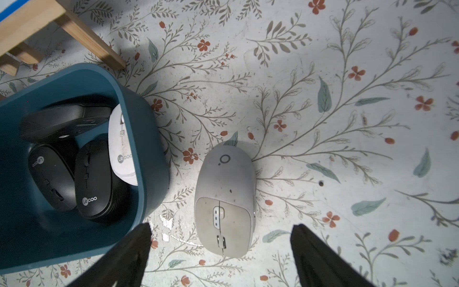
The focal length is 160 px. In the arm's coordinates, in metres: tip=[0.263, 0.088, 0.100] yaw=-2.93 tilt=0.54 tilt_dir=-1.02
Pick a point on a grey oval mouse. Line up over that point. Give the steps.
Grey oval mouse: pixel (226, 198)
Where the gripper would land: (235, 203)
Gap right in the image ≈ -0.009 m
Gap up in the image ≈ 0.003 m
Image right, in the arm's axes = (cos(yaw), sin(yaw)) = (cos(-2.93), sin(-2.93)) = (-0.978, -0.210)
Image up, in the arm's axes = (-sin(yaw), cos(yaw)) = (0.210, -0.978)
Move = gap right * image right + gap up * image up = -0.009 * (-0.978, -0.210) + 0.003 * (0.210, -0.978) = (0.009, -0.001) m
Target = tip + move = (0.263, 0.088) + (0.009, -0.001) = (0.272, 0.087) m
Length of the move = sqrt(0.009^2 + (-0.001)^2) = 0.009 m
Lined up already (within 0.02 m)? 0.009 < 0.02, so yes
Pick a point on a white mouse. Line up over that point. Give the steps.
White mouse: pixel (121, 149)
Where the gripper would land: (235, 203)
Gap right in the image ≈ -0.127 m
Gap up in the image ≈ 0.045 m
Image right, in the arm's axes = (cos(yaw), sin(yaw)) = (cos(-2.93), sin(-2.93)) = (-0.978, -0.210)
Image up, in the arm's axes = (-sin(yaw), cos(yaw)) = (0.210, -0.978)
Move = gap right * image right + gap up * image up = -0.127 * (-0.978, -0.210) + 0.045 * (0.210, -0.978) = (0.134, -0.017) m
Target = tip + move = (0.263, 0.088) + (0.134, -0.017) = (0.397, 0.071) m
Length of the move = sqrt(0.134^2 + (-0.017)^2) = 0.135 m
Lined up already (within 0.02 m)? 0.135 >= 0.02, so no
